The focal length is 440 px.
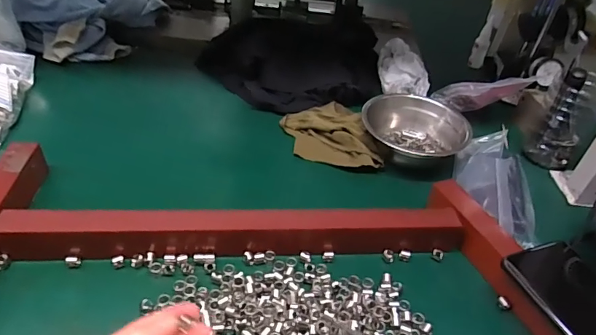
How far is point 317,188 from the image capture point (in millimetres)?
559

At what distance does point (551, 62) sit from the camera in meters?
0.56

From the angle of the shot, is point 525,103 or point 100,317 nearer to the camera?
point 100,317

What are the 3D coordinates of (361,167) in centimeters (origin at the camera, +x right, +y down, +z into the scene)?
(7.3, 0.0, 50.3)

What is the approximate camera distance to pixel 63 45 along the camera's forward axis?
63.6cm

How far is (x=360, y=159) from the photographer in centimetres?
50.5

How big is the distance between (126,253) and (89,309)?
52mm

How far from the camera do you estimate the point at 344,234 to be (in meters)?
0.41

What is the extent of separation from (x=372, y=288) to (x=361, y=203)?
17.9cm

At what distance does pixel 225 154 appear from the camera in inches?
24.06

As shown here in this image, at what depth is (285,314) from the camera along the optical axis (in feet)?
1.14

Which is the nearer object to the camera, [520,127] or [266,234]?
[266,234]

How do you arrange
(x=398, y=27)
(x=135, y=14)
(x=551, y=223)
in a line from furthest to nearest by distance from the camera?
(x=398, y=27) > (x=135, y=14) > (x=551, y=223)

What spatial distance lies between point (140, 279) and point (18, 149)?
0.19 metres

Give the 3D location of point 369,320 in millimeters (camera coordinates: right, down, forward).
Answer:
(57, 122, 347)

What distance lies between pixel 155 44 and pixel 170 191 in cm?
25.9

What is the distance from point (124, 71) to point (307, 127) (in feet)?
0.99

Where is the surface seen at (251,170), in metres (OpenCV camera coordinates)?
(-0.063, 0.005, 0.598)

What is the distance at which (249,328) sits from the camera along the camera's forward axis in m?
0.34

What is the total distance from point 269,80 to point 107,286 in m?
0.36

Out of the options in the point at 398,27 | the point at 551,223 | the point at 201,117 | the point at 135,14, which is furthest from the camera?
the point at 398,27

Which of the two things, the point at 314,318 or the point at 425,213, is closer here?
the point at 314,318

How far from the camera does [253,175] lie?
0.60 metres
